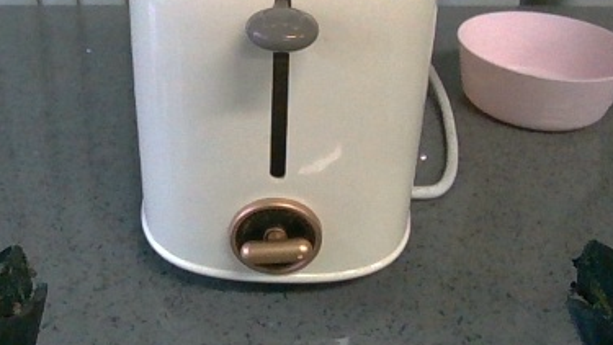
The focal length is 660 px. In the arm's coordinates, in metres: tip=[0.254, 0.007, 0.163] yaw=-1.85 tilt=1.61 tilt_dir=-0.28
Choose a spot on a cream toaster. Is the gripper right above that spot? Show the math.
Cream toaster: pixel (278, 92)
Where the gripper would land: below the image
Gap right in the image ~ 0.010 m
Gap up in the image ~ 0.139 m
Image right, in the arm's axes = (cos(yaw), sin(yaw)) = (cos(-1.85), sin(-1.85)) = (-0.276, -0.961)
Image up, in the arm's axes = (-sin(yaw), cos(yaw)) = (0.961, -0.276)
Move = gap right * image right + gap up * image up = 0.010 * (-0.276, -0.961) + 0.139 * (0.961, -0.276) = (0.131, -0.048) m
New position = tip + move = (0.254, 0.007) + (0.131, -0.048) = (0.385, -0.041) m
Distance to move = sqrt(0.131**2 + (-0.048)**2) = 0.140 m
Lined up (within 0.02 m)? 0.140 >= 0.02, so no
